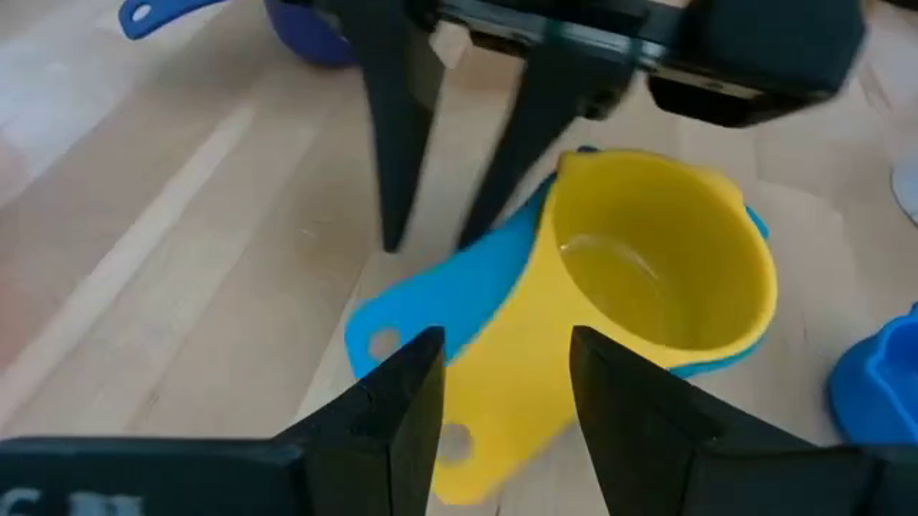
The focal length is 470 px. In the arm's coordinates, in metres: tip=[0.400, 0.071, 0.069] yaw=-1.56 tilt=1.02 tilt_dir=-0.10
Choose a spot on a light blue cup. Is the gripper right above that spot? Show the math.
Light blue cup: pixel (446, 293)
Going straight down, the gripper lands at: (488, 378)
Offset right in the image ≈ -0.013 m
Offset up in the image ≈ 0.026 m
Image right, in the arm's axes = (cos(yaw), sin(yaw)) = (cos(-1.56), sin(-1.56)) = (0.011, -1.000)
Image up, in the arm's axes = (-sin(yaw), cos(yaw)) = (1.000, 0.011)
Move = offset right × image right + offset up × image up = -0.013 × (0.011, -1.000) + 0.026 × (1.000, 0.011) = (0.026, 0.013) m
Goal = tip + move = (0.400, 0.071) + (0.026, 0.013) = (0.426, 0.084) m
Length of the move = √(0.026² + 0.013²) = 0.029 m
Lined up (within 0.02 m)? 0.029 ≥ 0.02, so no
